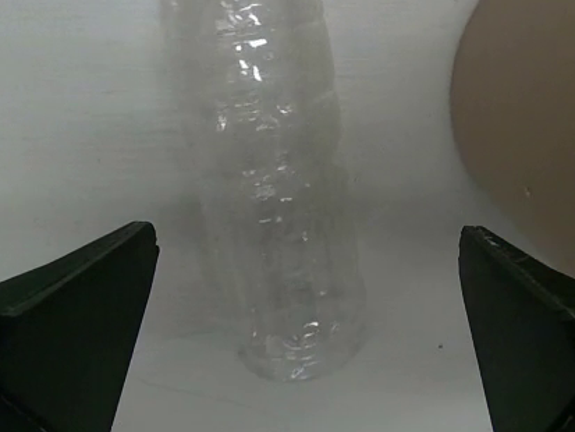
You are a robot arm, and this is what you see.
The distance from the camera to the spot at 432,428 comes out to 34 centimeters.
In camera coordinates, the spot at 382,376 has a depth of 32 centimeters.
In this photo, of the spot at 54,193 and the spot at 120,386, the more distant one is the spot at 54,193.
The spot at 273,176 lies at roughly 21 centimeters from the camera.
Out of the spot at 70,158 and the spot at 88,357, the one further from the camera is the spot at 70,158.
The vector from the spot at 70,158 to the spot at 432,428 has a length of 26 centimeters.
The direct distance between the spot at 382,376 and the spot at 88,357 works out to 23 centimeters.
